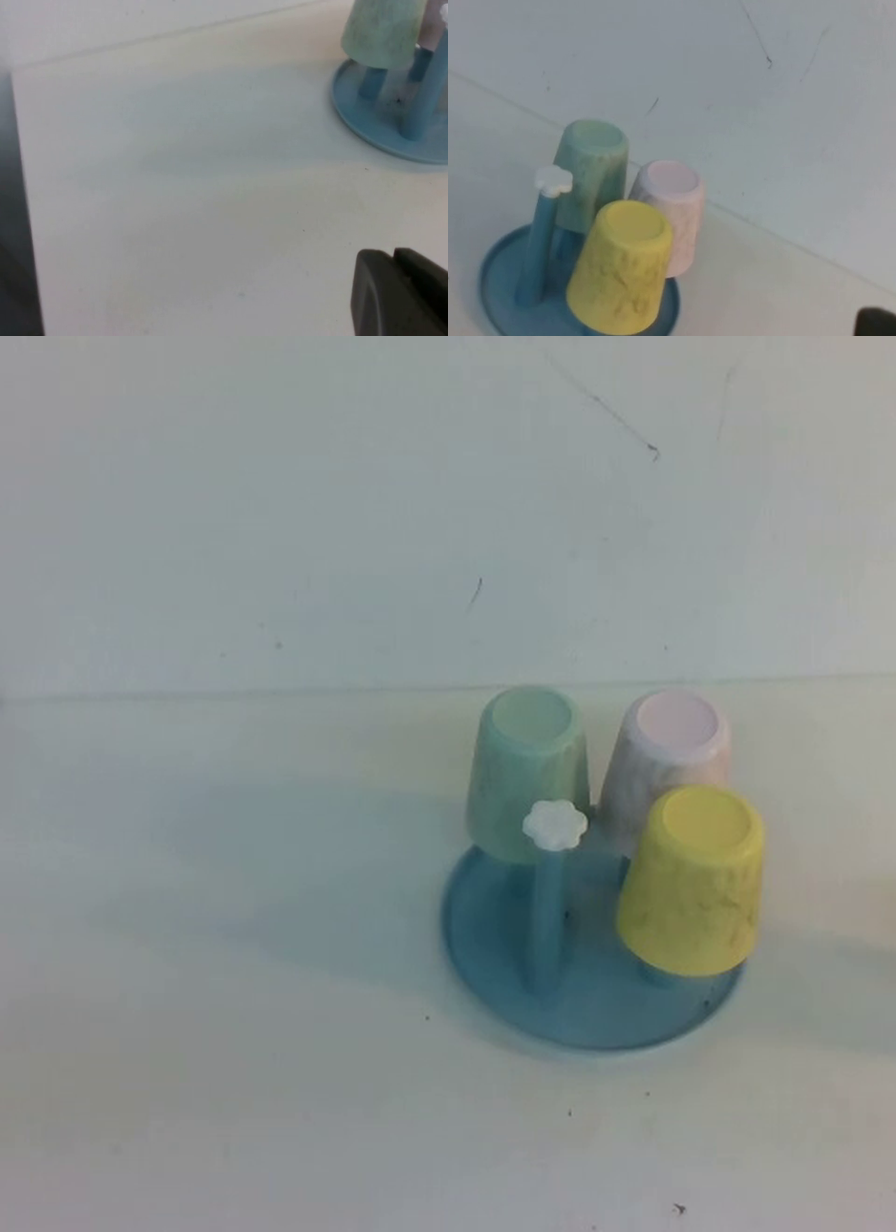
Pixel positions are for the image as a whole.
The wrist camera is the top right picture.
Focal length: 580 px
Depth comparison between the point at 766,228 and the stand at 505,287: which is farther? the point at 766,228
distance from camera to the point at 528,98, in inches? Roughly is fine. 30 in
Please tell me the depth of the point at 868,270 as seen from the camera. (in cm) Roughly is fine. 65 cm
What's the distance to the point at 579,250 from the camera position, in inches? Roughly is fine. 22 in
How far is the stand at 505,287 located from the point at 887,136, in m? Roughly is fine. 0.39 m
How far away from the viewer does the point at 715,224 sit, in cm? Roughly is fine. 67 cm
